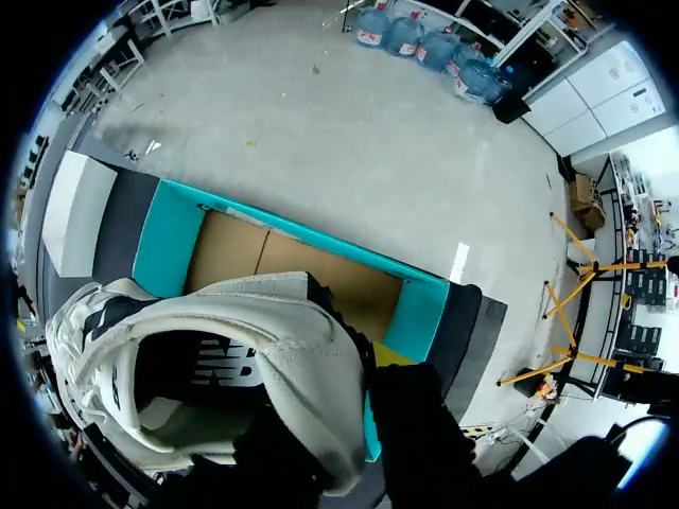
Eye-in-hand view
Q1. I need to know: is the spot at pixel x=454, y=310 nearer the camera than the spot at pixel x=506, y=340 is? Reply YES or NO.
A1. YES

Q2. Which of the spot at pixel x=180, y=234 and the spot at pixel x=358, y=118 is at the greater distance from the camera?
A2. The spot at pixel x=358, y=118

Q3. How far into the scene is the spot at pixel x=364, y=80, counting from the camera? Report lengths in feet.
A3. About 4 ft

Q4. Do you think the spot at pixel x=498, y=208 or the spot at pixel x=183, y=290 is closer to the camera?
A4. The spot at pixel x=183, y=290

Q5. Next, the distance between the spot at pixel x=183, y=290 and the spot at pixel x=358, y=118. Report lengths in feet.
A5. About 4 ft

